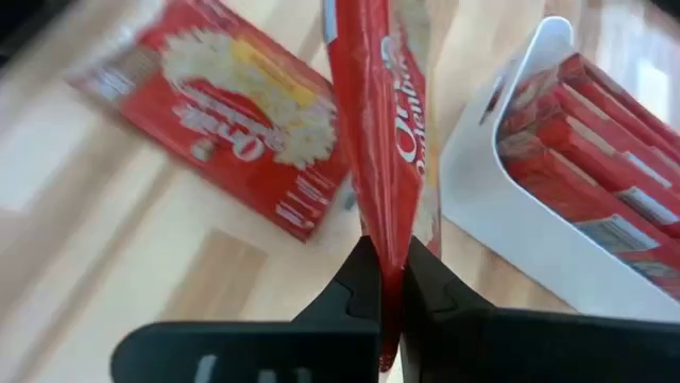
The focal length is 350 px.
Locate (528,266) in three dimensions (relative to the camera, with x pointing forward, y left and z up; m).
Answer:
(0.244, -0.130, -0.050)

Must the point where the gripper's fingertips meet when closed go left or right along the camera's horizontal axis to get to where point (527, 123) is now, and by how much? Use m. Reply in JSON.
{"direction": "right", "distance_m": 0.075}

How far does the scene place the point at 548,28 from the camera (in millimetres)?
226

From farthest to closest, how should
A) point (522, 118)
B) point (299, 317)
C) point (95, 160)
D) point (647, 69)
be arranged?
point (647, 69)
point (95, 160)
point (522, 118)
point (299, 317)

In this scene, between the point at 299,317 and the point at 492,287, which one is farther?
the point at 492,287

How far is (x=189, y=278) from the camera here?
19.2 centimetres

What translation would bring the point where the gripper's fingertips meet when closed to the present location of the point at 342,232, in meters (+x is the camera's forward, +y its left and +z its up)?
(0.116, 0.012, -0.005)

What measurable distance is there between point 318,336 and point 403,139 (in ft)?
0.217

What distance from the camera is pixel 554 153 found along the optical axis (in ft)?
0.503

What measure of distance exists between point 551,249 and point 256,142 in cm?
19.0

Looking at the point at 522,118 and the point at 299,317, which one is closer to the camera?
the point at 299,317

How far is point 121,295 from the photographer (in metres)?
0.181

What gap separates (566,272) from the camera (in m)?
0.222

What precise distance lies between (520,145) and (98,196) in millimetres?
223

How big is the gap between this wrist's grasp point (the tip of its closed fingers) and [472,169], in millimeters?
112

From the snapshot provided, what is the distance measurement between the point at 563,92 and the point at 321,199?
13.6 centimetres

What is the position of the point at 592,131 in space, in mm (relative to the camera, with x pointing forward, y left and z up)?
(152, -110, 29)

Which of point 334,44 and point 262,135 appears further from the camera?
point 262,135

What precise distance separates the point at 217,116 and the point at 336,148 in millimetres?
74

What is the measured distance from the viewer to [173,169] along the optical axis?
20.6 cm

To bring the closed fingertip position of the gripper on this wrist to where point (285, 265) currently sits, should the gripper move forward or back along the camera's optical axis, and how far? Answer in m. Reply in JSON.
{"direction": "forward", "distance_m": 0.100}

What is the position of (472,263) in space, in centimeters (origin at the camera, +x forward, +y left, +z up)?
(24.7, -9.1, -4.8)

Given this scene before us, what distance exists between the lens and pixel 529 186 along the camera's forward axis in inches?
6.77

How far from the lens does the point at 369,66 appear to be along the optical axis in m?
0.088

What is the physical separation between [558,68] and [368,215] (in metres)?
0.146

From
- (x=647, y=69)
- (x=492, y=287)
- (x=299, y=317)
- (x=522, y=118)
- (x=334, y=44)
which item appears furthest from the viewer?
(x=647, y=69)

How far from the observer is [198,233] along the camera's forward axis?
0.200m
